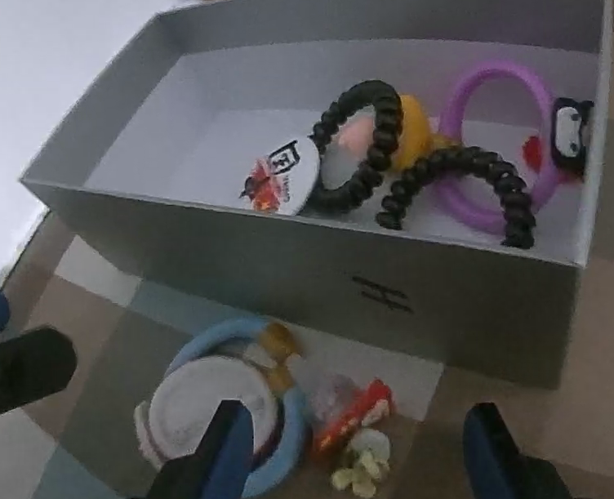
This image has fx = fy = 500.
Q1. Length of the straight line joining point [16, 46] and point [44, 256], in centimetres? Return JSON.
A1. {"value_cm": 84.3}

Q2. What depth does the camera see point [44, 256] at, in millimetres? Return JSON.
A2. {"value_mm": 242}

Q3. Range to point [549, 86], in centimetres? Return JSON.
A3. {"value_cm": 14.1}

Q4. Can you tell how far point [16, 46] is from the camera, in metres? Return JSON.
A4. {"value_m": 0.828}

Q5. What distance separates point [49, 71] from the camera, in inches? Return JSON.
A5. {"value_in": 35.6}

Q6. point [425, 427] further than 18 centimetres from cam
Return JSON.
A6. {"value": false}

